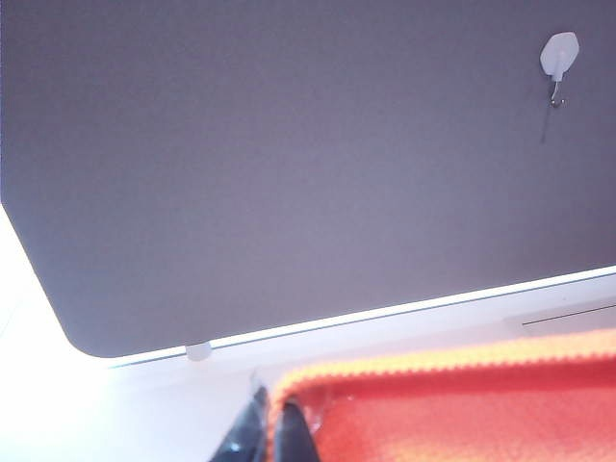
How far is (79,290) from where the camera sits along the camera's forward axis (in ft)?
1.156

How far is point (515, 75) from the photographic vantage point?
0.334 metres

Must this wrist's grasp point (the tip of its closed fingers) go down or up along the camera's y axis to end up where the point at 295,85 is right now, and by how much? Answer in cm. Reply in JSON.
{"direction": "up", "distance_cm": 14.0}

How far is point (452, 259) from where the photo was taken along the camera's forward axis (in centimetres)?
42.3

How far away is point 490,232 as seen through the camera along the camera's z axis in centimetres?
41.4

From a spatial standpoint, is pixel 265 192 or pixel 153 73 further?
pixel 265 192

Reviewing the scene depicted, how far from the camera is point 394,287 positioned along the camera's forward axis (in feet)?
1.400

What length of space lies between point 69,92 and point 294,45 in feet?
0.475

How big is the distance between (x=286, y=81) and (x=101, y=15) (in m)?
0.116

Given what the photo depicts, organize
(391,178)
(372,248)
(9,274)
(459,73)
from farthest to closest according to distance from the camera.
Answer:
1. (9,274)
2. (372,248)
3. (391,178)
4. (459,73)

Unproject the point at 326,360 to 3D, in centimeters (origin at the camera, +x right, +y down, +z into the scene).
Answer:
(1.0, 12.2, 41.4)

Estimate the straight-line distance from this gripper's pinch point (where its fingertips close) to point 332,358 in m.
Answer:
0.332

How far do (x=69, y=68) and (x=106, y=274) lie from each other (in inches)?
6.21

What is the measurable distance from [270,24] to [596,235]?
38.1 centimetres

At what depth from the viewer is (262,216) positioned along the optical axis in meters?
0.352

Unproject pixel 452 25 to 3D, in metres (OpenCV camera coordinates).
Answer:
(0.095, -0.143, 0.304)

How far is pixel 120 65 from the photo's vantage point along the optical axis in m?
0.273

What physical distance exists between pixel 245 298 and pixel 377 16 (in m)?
0.251

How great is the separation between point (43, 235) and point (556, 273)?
47.9 centimetres

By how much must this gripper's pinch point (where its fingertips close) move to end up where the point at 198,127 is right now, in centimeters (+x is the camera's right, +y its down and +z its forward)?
(-7.2, -11.1, 20.9)

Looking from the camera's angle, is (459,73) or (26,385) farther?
(26,385)

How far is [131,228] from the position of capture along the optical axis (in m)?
0.333

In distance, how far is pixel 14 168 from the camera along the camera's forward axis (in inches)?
11.48

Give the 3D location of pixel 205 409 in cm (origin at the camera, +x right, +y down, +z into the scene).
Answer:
(-9.4, 15.1, 37.4)

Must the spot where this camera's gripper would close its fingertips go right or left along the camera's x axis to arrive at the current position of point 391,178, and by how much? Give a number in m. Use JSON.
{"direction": "right", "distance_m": 0.071}

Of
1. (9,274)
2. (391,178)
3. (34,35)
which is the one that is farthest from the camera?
(9,274)

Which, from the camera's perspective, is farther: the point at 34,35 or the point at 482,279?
the point at 482,279
